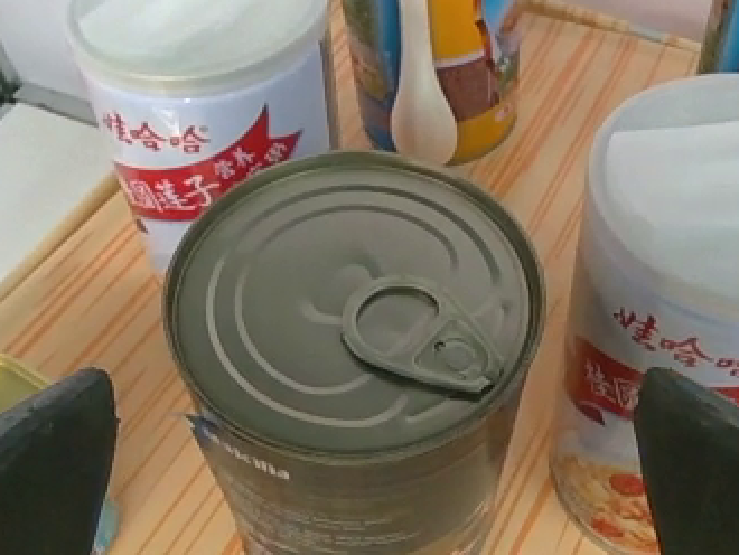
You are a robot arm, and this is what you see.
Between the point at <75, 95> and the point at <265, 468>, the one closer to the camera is the point at <265, 468>.
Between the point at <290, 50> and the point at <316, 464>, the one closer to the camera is the point at <316, 464>.
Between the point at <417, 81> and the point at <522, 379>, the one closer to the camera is the point at <522, 379>.
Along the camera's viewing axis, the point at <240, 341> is 7 in out.
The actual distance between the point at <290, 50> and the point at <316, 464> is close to 4 in.
